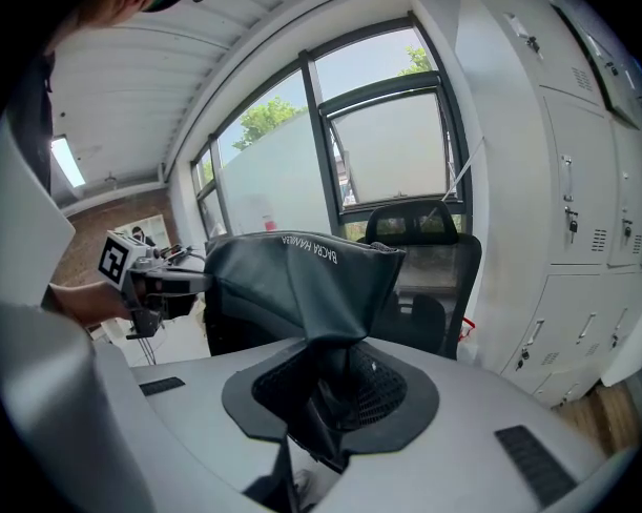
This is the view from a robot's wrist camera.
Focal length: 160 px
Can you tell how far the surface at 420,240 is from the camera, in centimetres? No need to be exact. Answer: 54 cm
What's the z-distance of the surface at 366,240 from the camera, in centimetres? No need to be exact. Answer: 64 cm
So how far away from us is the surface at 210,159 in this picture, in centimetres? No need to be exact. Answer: 181 cm
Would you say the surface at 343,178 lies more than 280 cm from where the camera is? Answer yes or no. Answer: no
